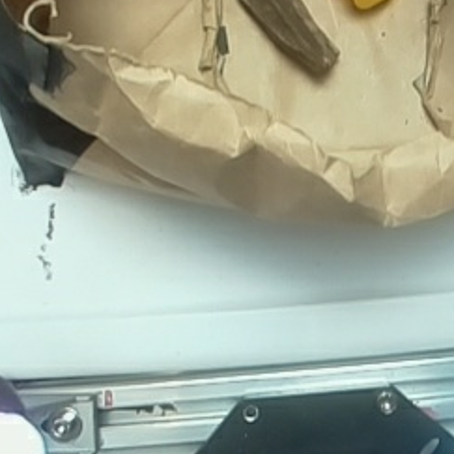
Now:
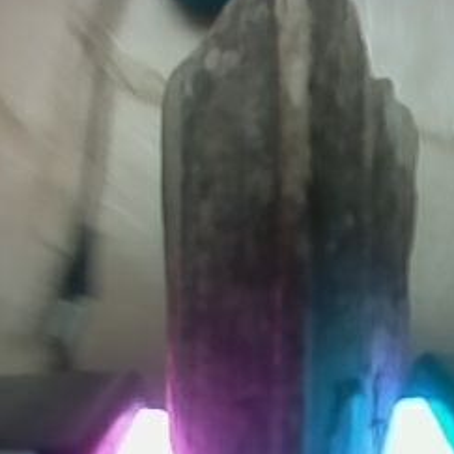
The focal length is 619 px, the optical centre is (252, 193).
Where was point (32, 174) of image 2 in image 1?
[152, 21]
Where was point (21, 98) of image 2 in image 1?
out of view
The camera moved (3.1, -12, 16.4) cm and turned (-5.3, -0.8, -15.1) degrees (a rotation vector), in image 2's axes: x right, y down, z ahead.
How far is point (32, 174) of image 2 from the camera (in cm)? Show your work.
Same point in image 1: (152, 21)
Lens distortion: small
Corrected for the turn = (152, 21) rotated by (5.3, 0.8, 15.1) degrees = (215, -61)
Parallax in y = -61 - 174 = -235 px
Pixels from centre = -61 - 193 = -254 px
Depth = (focal length × move down - pixels from centre × move ahead) / parallax = (619 × (-12) - (-254) × 16.4) / (-235) = (-7428 - (-4165.6)) / (-235) = -3262.4 / (-235) = 13.9 cm
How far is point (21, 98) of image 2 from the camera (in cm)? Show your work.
Same point in image 1: out of view, so can't triangulate
Estimated depth ≈ 13.5 cm
